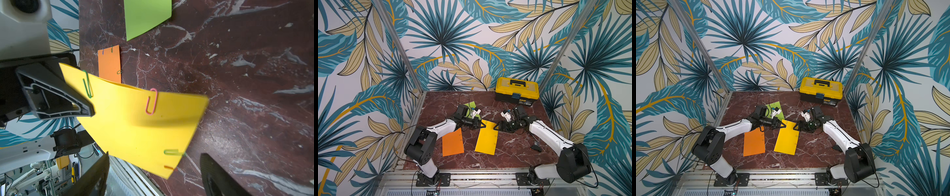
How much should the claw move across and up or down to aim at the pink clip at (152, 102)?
3 millimetres to the left; 41 millimetres up

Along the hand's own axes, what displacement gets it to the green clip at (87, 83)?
67 millimetres to the left; 49 millimetres up; 40 millimetres forward

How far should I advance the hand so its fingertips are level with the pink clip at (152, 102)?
22 millimetres

